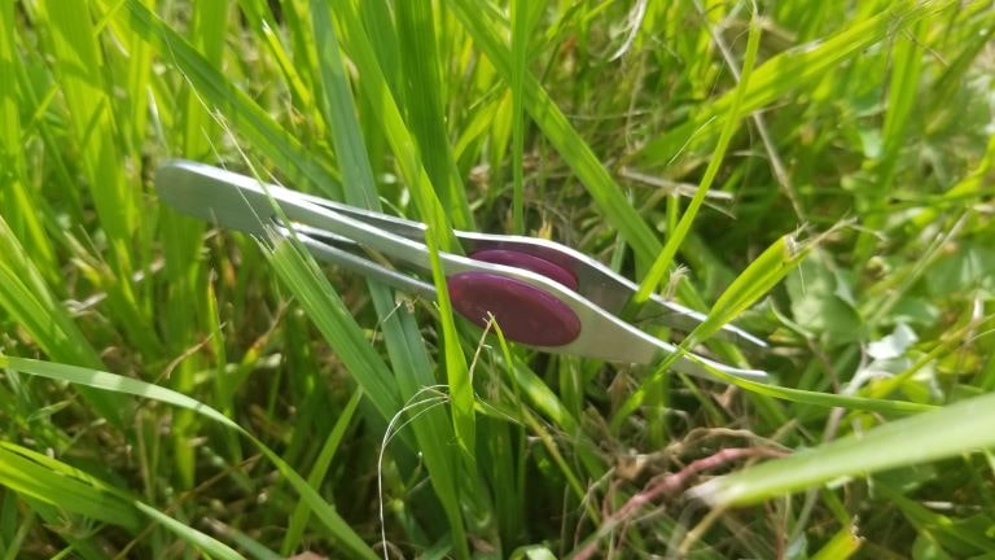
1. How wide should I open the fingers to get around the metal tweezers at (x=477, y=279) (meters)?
0.012 meters
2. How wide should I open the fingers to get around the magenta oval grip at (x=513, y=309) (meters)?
0.008 meters
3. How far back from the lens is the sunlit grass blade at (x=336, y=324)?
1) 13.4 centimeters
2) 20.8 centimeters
2)
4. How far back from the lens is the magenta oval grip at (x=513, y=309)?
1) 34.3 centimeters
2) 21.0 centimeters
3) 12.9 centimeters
2)
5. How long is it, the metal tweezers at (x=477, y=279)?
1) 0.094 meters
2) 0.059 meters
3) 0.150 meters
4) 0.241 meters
1)
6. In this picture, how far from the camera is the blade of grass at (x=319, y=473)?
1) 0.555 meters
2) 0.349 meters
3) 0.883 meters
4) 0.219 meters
4)
